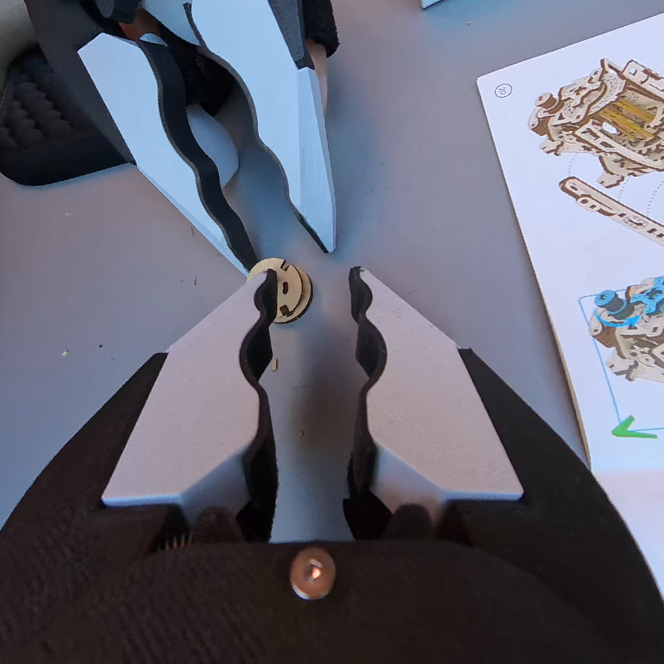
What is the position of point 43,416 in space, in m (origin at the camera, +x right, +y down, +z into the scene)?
(-0.147, 0.042, 0.193)

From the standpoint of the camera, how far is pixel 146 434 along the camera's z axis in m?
0.07

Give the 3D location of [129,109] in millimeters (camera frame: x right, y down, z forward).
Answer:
(-75, -82, 133)

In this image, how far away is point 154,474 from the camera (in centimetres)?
6.7

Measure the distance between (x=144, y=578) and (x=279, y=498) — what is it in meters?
0.10

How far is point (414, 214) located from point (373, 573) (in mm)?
132

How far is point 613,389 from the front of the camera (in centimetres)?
11.8

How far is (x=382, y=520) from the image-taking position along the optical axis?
13.5 centimetres

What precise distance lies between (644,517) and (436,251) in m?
0.10

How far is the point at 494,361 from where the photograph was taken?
0.13 meters

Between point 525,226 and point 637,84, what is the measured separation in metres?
0.07

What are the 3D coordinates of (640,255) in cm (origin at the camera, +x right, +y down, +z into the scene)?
(9.8, -2.5, 12.4)

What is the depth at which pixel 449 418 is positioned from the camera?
79mm

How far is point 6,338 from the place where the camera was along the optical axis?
0.704 ft

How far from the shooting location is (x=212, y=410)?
0.08 metres

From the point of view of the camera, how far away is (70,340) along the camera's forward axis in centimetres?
19.9
